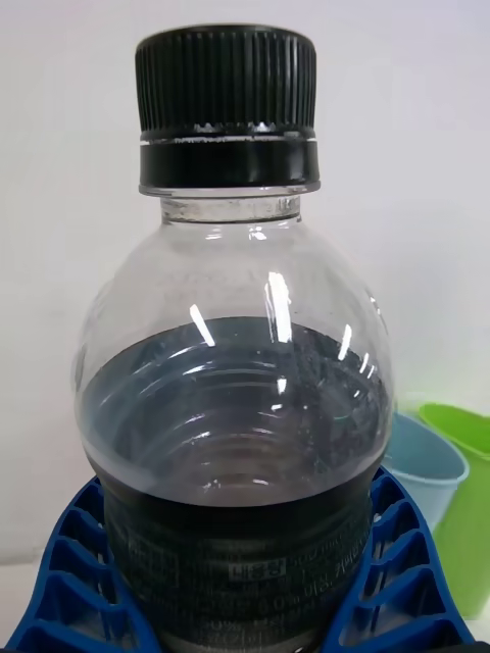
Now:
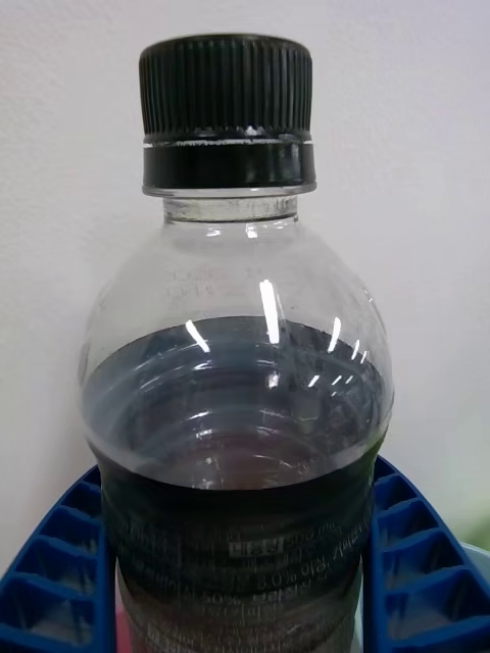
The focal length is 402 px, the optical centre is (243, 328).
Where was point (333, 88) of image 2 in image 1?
[321, 145]
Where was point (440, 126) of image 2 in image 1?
[372, 166]
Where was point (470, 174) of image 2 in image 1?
[388, 192]
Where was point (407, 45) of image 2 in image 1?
[357, 128]
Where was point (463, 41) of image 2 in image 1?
[384, 128]
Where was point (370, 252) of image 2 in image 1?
[334, 225]
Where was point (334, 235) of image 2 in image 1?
[317, 214]
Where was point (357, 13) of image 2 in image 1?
[334, 114]
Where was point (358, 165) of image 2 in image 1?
[331, 181]
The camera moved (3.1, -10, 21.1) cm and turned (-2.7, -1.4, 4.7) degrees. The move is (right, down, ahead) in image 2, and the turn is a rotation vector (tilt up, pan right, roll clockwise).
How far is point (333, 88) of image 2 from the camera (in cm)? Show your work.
Same point in image 1: (321, 145)
Lens distortion: small
With the camera's turn undone = (321, 145) rotated by (2.7, 1.4, -4.7) degrees = (317, 114)
Parallax in y = 114 − 88 = 26 px
Pixels from centre = 114 − 328 = -214 px
Depth = (focal length × move down − pixels from centre × move ahead) / parallax = (402 × (-10) − (-214) × 21.1) / 26 = (-4020 − (-4515.4)) / 26 = 495.4 / 26 = 19.1 cm
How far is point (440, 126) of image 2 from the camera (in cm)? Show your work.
Same point in image 1: (372, 166)
Lens distortion: small
With the camera's turn undone = (372, 166) rotated by (2.7, 1.4, -4.7) degrees = (371, 131)
Parallax in x = 371 − 440 = -69 px
Pixels from centre = 371 − 243 = 128 px
Depth = (focal length × move right − pixels from centre × move ahead) / parallax = (402 × 3.1 − 128 × 21.1) / (-69) = (1246.2 − 2700.8) / (-69) = -1454.6 / (-69) = 21.1 cm
